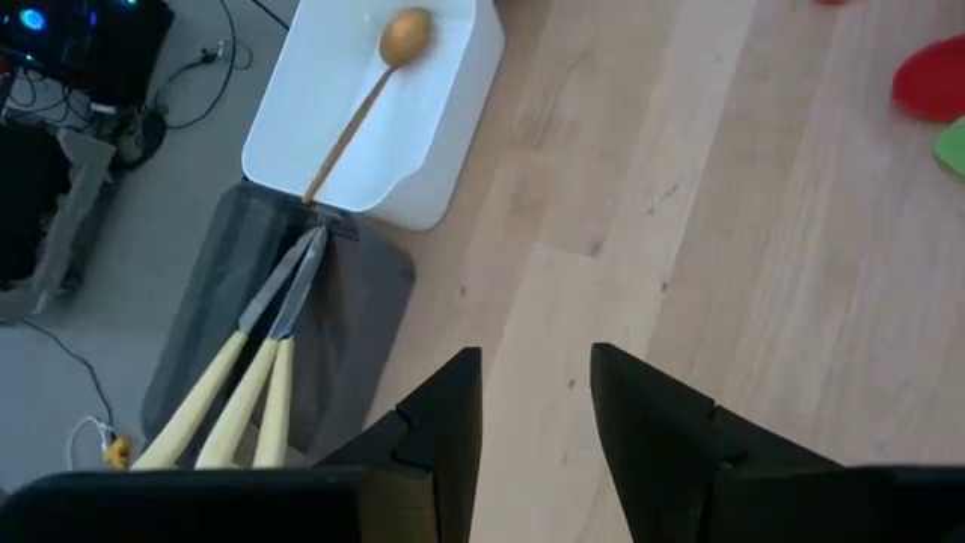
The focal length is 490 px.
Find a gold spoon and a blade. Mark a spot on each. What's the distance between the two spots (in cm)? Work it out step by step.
Gold spoon: at (407, 35), depth ≈ 39.2 cm
Blade: at (276, 279), depth ≈ 37.7 cm
Difference across the image ≈ 22.1 cm
Depth difference = 39.2 - 37.7 = 1.5 cm
Distance = sqrt(difference across the image^2 + depth difference^2) = sqrt(22.1^2 + 1.5^2) = 22.2 cm
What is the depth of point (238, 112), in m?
1.745
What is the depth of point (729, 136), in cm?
30.8
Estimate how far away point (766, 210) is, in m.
0.291
